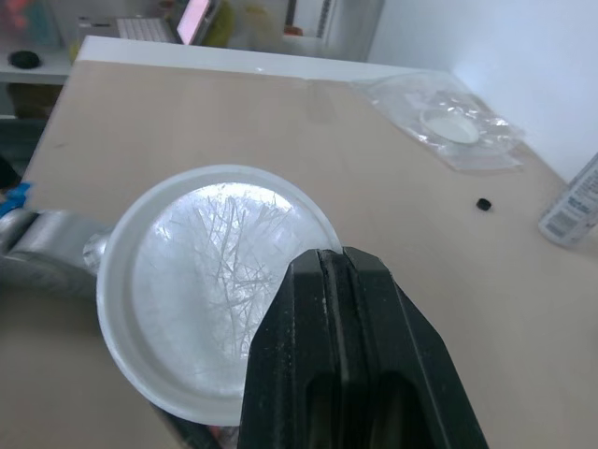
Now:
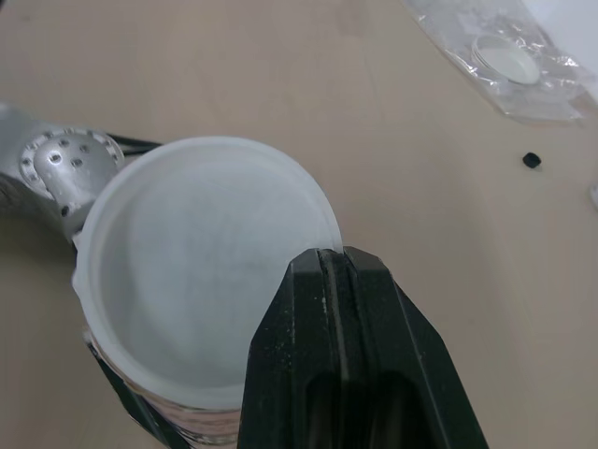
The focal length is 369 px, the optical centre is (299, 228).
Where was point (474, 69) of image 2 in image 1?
[424, 138]
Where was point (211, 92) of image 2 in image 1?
hidden
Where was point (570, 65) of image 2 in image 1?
[502, 124]
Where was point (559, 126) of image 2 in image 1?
[503, 174]
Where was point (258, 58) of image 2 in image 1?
[247, 152]
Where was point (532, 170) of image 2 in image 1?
[485, 212]
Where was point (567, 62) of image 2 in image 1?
[499, 122]
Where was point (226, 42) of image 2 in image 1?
[220, 143]
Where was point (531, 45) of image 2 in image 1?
[468, 112]
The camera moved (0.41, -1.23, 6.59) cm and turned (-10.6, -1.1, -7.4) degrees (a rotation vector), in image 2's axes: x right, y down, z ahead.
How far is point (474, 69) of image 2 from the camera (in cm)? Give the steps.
Match in image 1: (424, 138)
Lens distortion: small
With the camera's turn undone = (424, 138) rotated by (10.6, 1.1, 7.4) degrees = (456, 80)
Parallax in x = 456 - 474 = -18 px
Pixels from centre = 456 - 299 = 157 px
Depth = (focal length * move right - pixels from centre * move ahead) / parallax = (369 * 0.41 - 157 * 6.59) / (-18) = (151.29 - 1034.63) / (-18) = -883.34 / (-18) = 49.1 cm
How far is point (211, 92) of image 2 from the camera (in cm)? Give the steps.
Match in image 1: hidden, so can't triangulate
Depth ≈ 33.9 cm
